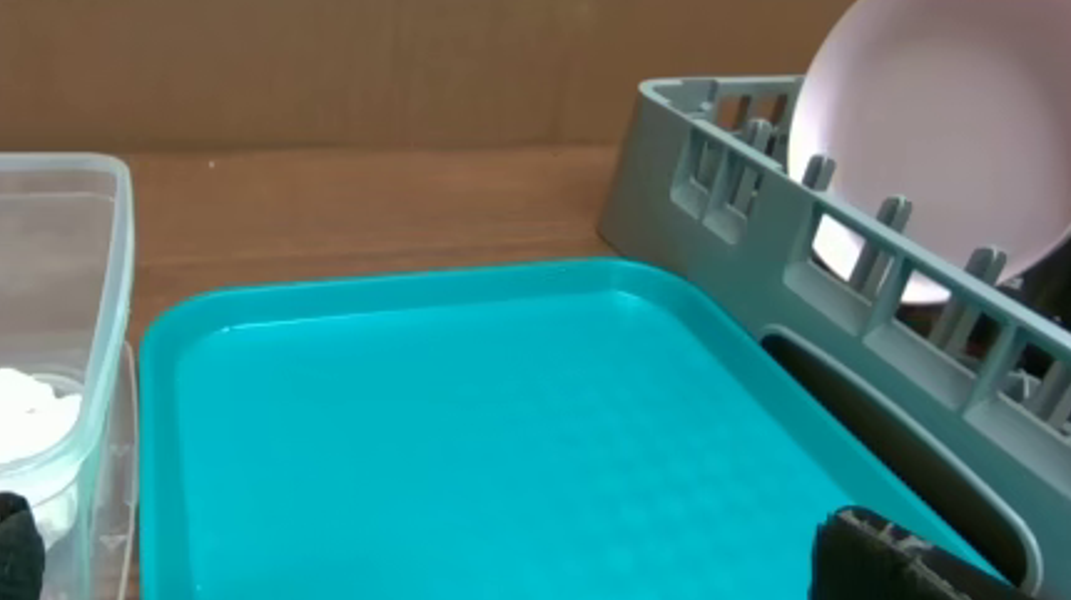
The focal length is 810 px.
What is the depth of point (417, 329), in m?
0.419
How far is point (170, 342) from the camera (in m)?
0.379
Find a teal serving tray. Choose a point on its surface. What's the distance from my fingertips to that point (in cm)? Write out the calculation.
Where the fingertips would meet: pixel (423, 540), depth ≈ 9.5 cm
Teal serving tray: pixel (496, 476), depth ≈ 33.4 cm
Ahead = object depth − fingertip depth = 33.4 − 9.5 = 23.9 cm
Right of the fingertips ≈ 2.8 cm
Down from the fingertips ≈ 5.8 cm
Total distance = √(ahead² + right² + down²) = √(23.9² + 2.8² + 5.8²) = 24.8 cm
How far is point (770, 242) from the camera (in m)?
0.408
